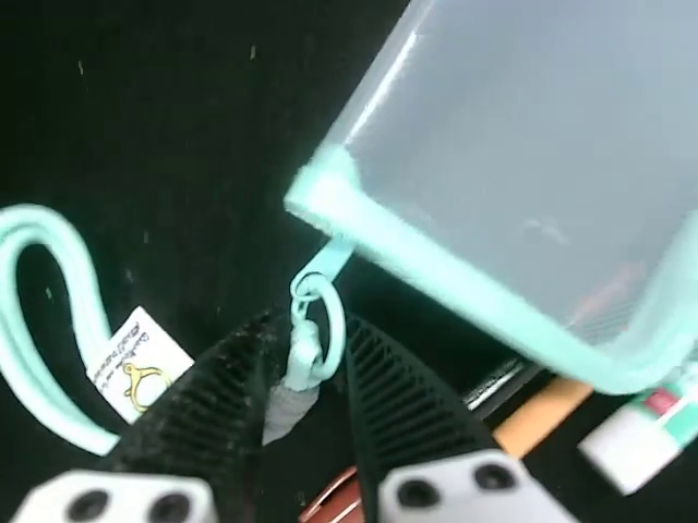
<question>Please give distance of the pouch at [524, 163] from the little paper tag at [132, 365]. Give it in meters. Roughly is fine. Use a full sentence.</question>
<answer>From the pouch at [524, 163] to the little paper tag at [132, 365] it is 0.14 meters.</answer>
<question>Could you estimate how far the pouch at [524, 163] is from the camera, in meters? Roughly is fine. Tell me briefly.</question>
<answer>The depth of the pouch at [524, 163] is 0.16 meters.</answer>
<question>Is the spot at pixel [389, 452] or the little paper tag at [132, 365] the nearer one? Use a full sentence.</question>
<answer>For the spot at pixel [389, 452] versus the little paper tag at [132, 365], closer to the camera is the spot at pixel [389, 452].</answer>
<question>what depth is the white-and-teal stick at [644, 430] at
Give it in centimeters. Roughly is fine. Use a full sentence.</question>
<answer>The estimated depth of the white-and-teal stick at [644, 430] from the camera is 16 centimeters.</answer>
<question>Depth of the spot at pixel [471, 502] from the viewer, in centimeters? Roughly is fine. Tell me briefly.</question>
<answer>The spot at pixel [471, 502] sits 7 centimeters from the camera.</answer>
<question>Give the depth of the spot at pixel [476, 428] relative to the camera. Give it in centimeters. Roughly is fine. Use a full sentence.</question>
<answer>From the viewpoint of this photo, the spot at pixel [476, 428] is 9 centimeters away.</answer>
